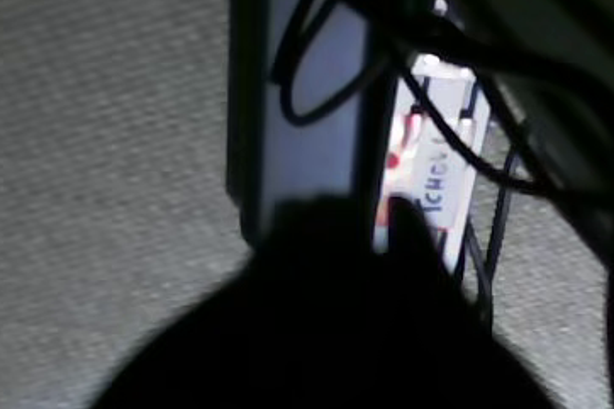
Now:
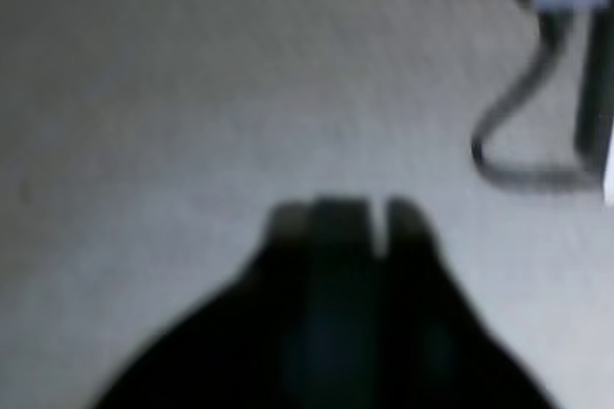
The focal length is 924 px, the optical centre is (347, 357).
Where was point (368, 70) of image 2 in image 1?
[89, 285]
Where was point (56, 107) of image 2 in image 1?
out of view
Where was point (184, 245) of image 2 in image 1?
out of view
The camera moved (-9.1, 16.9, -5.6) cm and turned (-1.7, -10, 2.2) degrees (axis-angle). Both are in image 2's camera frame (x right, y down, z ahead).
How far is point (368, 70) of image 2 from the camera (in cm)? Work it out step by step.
Same point in image 1: (89, 285)
Lens distortion: small
Without the rotation = (89, 285) rotated by (1.7, 10, -2.2) degrees = (253, 267)
Parallax in y = 267 - 70 = 197 px
Pixels from centre = 267 - 357 = -90 px
Depth = (focal length · move down - pixels from centre · move ahead) / parallax = (924 · 16.9 - (-90) · (-5.6)) / 197 = (15615.6 - 504) / 197 = 15111.6 / 197 = 76.7 cm
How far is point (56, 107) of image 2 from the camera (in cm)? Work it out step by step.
Same point in image 1: out of view, so can't triangulate
Depth by eye ≈ 80.1 cm
